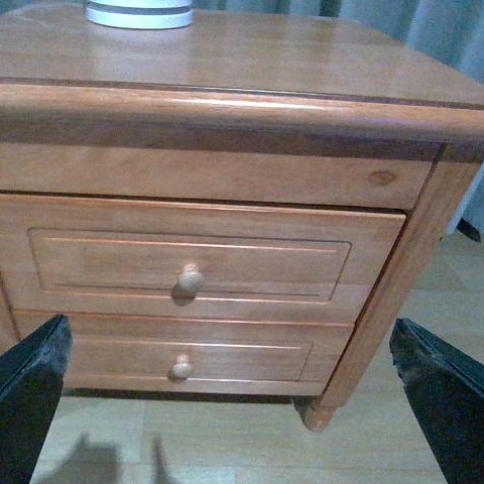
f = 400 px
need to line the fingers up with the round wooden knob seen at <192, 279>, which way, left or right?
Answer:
left
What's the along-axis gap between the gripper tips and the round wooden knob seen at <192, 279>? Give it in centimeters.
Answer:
23.3 cm
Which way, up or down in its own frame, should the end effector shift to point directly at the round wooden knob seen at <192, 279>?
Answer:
down
